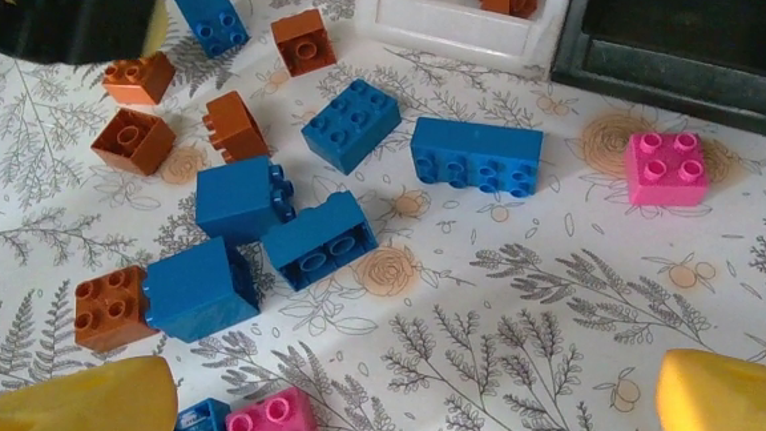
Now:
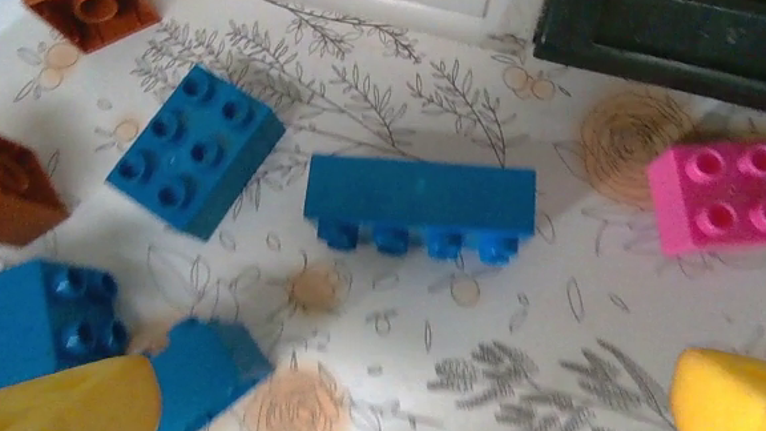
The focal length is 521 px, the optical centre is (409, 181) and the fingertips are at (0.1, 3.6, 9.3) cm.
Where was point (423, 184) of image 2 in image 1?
[478, 133]
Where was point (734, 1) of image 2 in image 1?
[660, 49]
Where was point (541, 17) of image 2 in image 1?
[553, 56]
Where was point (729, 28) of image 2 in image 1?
[660, 63]
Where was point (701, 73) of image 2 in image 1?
[647, 90]
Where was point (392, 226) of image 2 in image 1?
[459, 154]
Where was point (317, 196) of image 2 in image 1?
[418, 135]
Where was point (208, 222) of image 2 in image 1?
[351, 162]
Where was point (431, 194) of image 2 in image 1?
[482, 138]
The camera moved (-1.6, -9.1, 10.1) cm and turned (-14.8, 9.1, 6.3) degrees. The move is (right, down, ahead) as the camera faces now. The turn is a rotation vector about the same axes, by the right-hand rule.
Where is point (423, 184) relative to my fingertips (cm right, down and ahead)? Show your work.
Match in image 1: (478, 133)
Lens distortion: small
With the camera's turn undone = (478, 133) rotated by (14.8, -9.1, -6.3) degrees = (383, -12)
Disparity in y = -12 - 184 = -196 px
Pixels from centre = -12 - 181 = -193 px
Depth = (focal length × move down - pixels from centre × move ahead) / disparity = (521 × (-9.1) - (-193) × 10.1) / (-196) = (-4741.1 - (-1949.3)) / (-196) = -2791.8 / (-196) = 14.2 cm
Right of the camera = (x - centre x) × depth / focal length = (423 - 409) × 14.2 / 521 = 0.4 cm
Down from the camera = (y - centre y) × depth / focal length = (184 - 181) × 14.2 / 521 = 0.1 cm
From the fingertips = (right, down, depth) - fingertips = (0.4, 0.1, 14.2) - (0.1, 3.6, 9.3) = (0.3, -3.5, 4.9) cm
If I closed now, would that point be between the fingertips? no
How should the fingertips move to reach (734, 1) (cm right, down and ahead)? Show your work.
Match in image 1: (660, 49)
Lens distortion: small
With the camera's turn undone = (660, 49) rotated by (14.8, -9.1, -6.3) degrees = (562, -119)
Disparity in x = 562 - 734 = -172 px
Pixels from centre = 562 - 409 = 153 px
Depth = (focal length × move right - pixels from centre × move ahead) / disparity = (521 × (-1.6) - 153 × 10.1) / (-172) = (-833.6 - 1545.3) / (-172) = -2378.9 / (-172) = 13.8 cm
Right of the camera = (x - centre x) × depth / focal length = (734 - 409) × 13.8 / 521 = 8.6 cm
Down from the camera = (y - centre y) × depth / focal length = (1 - 181) × 13.8 / 521 = -4.8 cm
From the fingertips = (right, down, depth) - fingertips = (8.6, -4.8, 13.8) - (0.1, 3.6, 9.3) = (8.5, -8.4, 4.5) cm
If I closed now, would that point be between the fingertips? no
